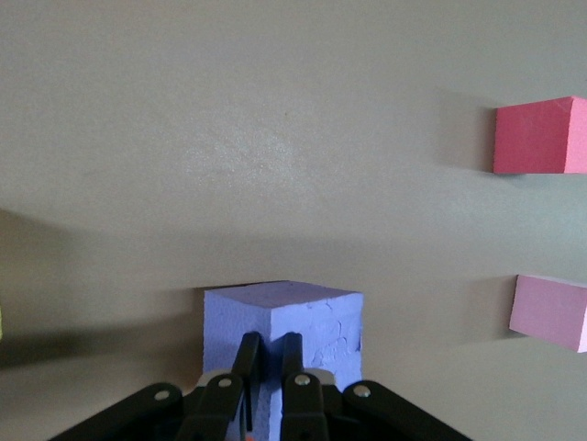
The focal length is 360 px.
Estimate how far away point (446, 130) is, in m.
0.292
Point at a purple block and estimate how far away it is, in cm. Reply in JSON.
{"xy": [276, 308], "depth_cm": 15.3}
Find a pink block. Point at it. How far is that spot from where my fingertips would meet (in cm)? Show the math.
Where the fingertips would meet: pixel (272, 351), depth ≈ 16.4 cm
Pink block: pixel (541, 137), depth ≈ 29.2 cm
Ahead = object depth − fingertip depth = 29.2 − 16.4 = 12.8 cm
Right of the fingertips ≈ 21.5 cm
Down from the fingertips ≈ -13.0 cm
Distance = √(ahead² + right² + down²) = √(12.8² + 21.5² + (-13.0)²) = 28.2 cm
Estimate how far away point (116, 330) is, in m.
0.183
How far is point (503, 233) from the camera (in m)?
0.347
